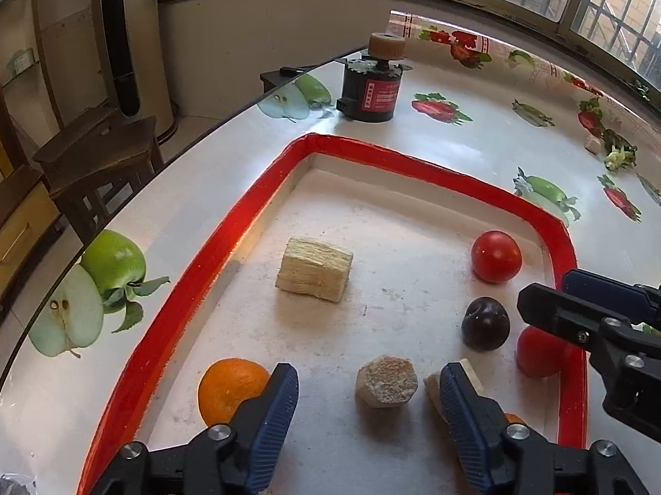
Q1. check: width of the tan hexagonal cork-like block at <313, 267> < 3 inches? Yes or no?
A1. yes

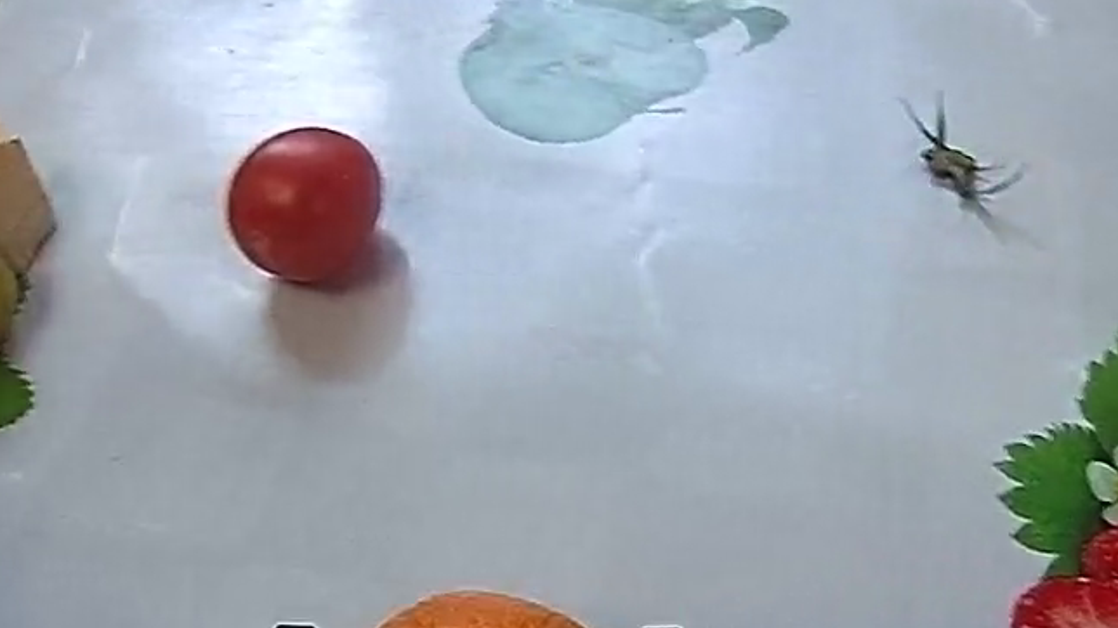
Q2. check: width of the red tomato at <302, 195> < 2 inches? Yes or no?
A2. yes

